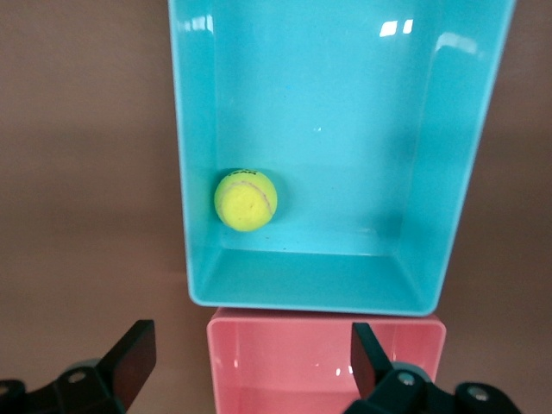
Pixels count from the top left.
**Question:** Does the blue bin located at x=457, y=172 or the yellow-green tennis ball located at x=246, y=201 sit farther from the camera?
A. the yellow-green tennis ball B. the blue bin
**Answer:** A. the yellow-green tennis ball

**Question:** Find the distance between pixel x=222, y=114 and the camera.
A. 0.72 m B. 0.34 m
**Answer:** B. 0.34 m

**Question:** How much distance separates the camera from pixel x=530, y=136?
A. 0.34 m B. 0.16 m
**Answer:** A. 0.34 m

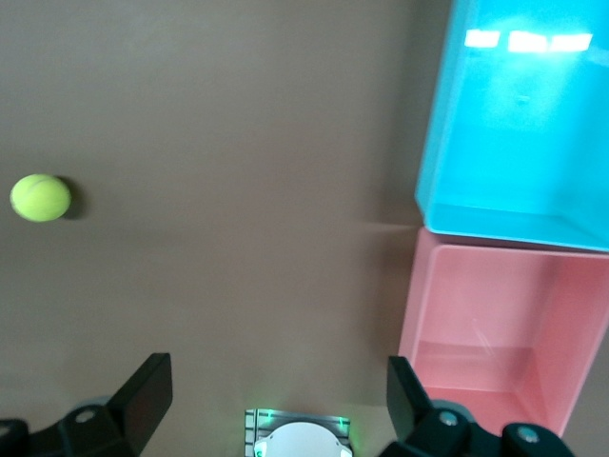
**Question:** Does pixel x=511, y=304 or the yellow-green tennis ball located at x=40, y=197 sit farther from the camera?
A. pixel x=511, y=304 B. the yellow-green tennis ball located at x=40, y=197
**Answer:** A. pixel x=511, y=304

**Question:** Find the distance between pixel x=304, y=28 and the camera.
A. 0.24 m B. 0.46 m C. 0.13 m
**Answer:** B. 0.46 m

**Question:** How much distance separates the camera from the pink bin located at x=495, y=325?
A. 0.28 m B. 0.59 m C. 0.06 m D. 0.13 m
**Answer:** B. 0.59 m

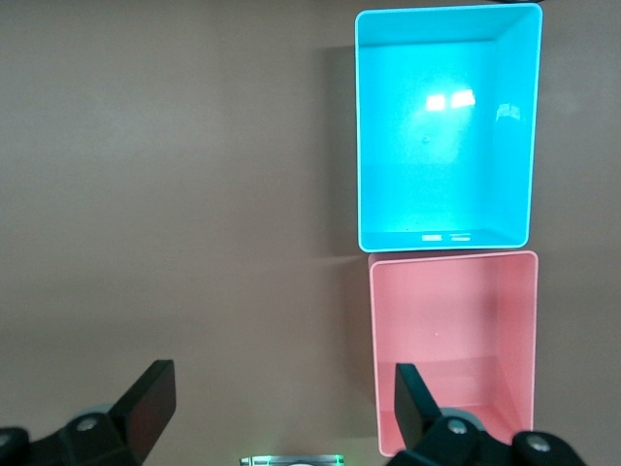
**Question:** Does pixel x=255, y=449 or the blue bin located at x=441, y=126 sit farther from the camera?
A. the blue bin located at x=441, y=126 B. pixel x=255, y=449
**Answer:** B. pixel x=255, y=449

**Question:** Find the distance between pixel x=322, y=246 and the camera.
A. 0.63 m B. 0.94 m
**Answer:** A. 0.63 m

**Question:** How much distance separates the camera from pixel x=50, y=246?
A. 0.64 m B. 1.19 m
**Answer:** A. 0.64 m

